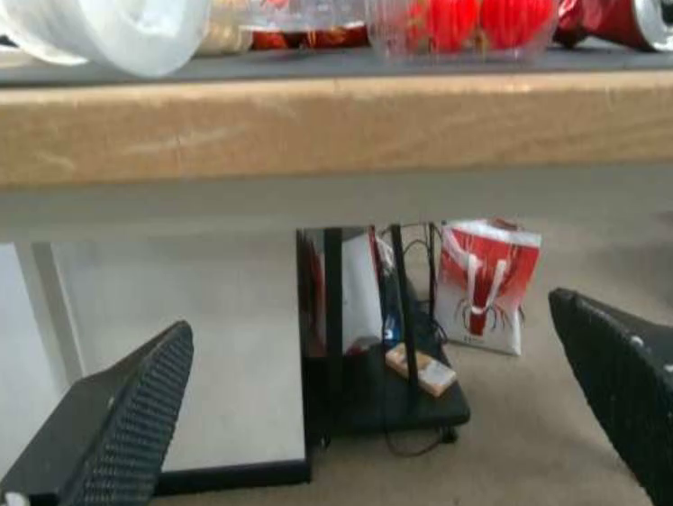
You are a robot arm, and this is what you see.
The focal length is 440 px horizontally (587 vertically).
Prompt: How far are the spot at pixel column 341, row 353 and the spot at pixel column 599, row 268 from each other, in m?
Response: Around 1.412 metres.

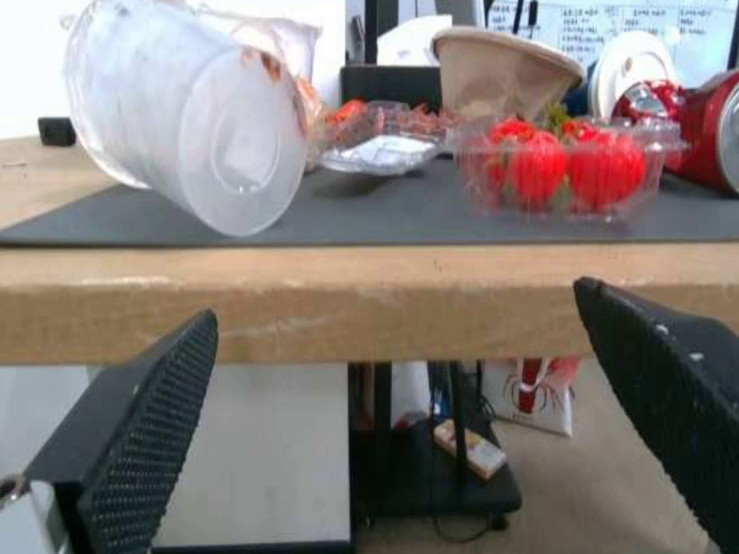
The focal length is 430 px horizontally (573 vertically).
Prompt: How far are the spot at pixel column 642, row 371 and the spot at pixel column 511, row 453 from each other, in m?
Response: Around 1.299 metres.

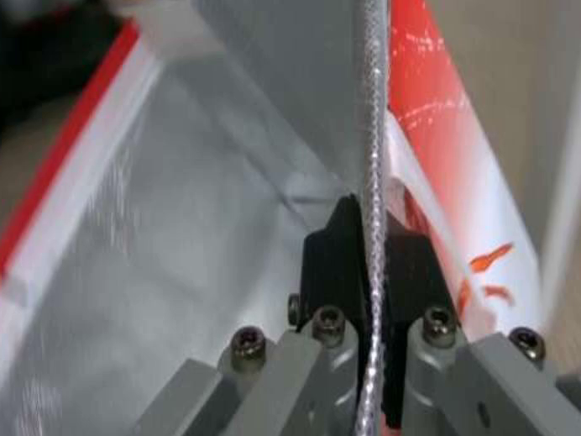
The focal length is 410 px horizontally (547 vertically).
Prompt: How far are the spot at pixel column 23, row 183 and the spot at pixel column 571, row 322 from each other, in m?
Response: Around 0.888 metres.

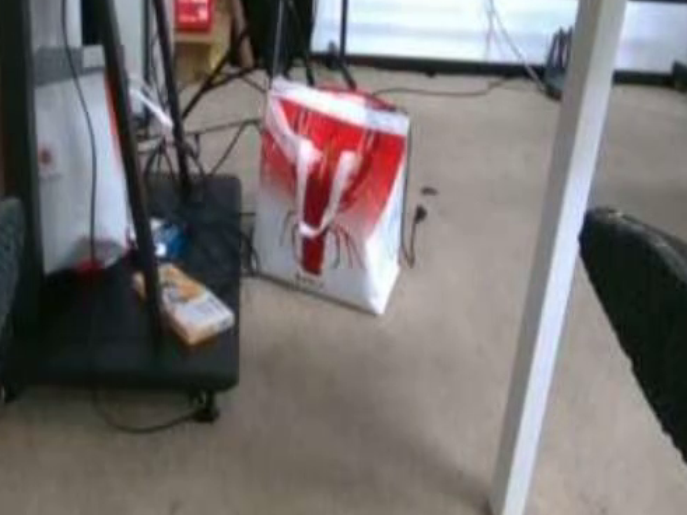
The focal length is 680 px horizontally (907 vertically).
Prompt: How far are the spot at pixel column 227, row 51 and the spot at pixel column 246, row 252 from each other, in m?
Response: Around 1.228 metres.

